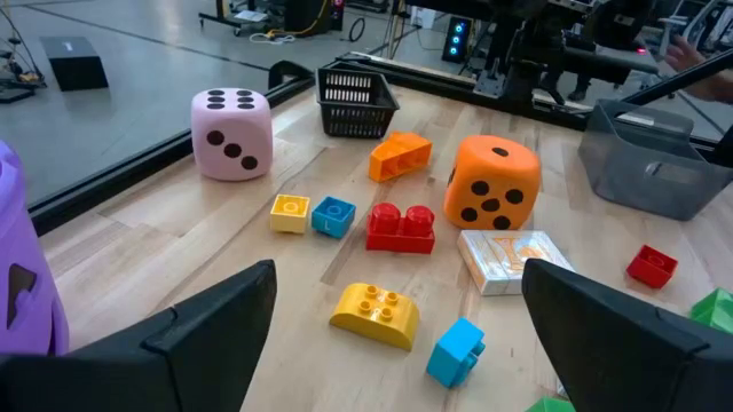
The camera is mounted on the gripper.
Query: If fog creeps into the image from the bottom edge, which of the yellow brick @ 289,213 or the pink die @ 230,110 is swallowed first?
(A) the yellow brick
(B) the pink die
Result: (A)
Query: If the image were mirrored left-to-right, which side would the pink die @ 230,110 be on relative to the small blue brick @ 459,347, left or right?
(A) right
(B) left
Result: (A)
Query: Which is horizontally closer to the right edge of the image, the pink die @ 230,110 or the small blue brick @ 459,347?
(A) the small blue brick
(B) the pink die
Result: (A)
